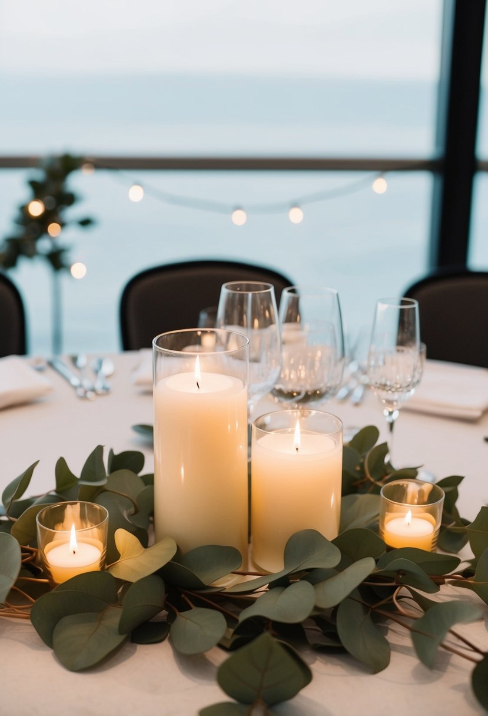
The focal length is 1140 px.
[request] Find the depth of the silverware @ 70,378. Report lengths in m. A rough figure will do.
[reply] Somewhere near 1.7 m.
[request] Which is closest to the camera between the wine glass bowl @ 309,345 and the glass rim @ 200,333?
[reply] The glass rim.
[request] closer to camera: the wine glass @ 394,357 or the tall pillar candle @ 200,439?
[reply] The tall pillar candle is in front.
[request] Are the camera and the spot at pixel 269,320 separated by more than 3 m? Answer yes or no.
[reply] No
[request] From the wine glass @ 394,357, how far is the wine glass bowl @ 309,345, in m? A rough figure will do.
[reply] I'd say 0.1 m.
[request] Where along the depth axis is the spot at pixel 218,514, counting from the camera, in m? A rough figure will do.
[reply] The depth is 1.1 m.
[request] The spot at pixel 372,506 or the spot at pixel 437,411: which one is nearer the camera?
[reply] The spot at pixel 372,506 is in front.
[request] If I drew a straight line from the tall pillar candle @ 200,439 to the silverware @ 70,378, how long would it be, in m? A rough figure will do.
[reply] Approximately 0.7 m.
